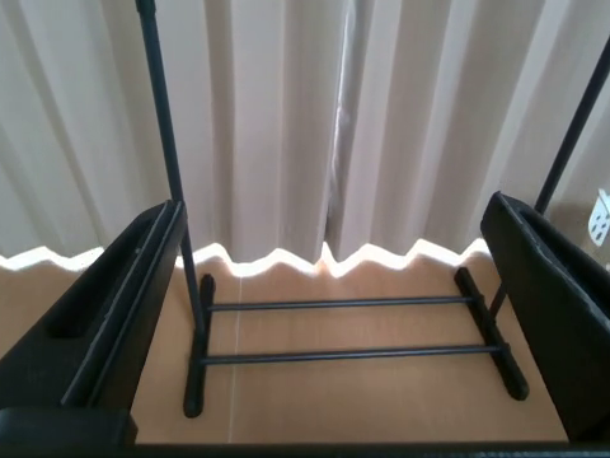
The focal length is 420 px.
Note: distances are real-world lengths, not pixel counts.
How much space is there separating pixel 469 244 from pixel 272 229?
609mm

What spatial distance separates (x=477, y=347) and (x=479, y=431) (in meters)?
0.211

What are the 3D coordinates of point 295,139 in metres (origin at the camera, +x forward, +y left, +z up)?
(1.041, 0.023, 0.225)

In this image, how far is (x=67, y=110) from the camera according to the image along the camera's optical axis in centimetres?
93.6

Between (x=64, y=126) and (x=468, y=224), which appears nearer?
(x=64, y=126)

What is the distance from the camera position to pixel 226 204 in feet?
3.686

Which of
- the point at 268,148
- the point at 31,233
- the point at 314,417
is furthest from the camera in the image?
the point at 31,233

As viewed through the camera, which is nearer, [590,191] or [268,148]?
[268,148]

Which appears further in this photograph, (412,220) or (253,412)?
(412,220)

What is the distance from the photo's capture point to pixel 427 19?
0.874m

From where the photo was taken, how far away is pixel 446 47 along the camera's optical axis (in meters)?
0.903

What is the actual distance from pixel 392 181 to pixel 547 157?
0.425 m

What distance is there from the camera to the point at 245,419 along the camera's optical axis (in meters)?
0.903

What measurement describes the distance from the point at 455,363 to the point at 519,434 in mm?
198

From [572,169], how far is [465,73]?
1.460 ft

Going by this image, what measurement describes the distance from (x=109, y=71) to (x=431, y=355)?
1014mm

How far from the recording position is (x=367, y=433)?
2.912 ft

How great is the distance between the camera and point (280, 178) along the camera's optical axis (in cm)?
112.8

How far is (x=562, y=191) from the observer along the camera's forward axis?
120.6 cm

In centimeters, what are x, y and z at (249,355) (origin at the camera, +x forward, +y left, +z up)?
(101.7, 13.5, -31.0)

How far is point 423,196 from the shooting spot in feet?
3.892

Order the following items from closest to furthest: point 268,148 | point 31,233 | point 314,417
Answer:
point 314,417 → point 268,148 → point 31,233

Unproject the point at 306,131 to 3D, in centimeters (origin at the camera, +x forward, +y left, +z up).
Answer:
(101.5, -0.5, 23.8)
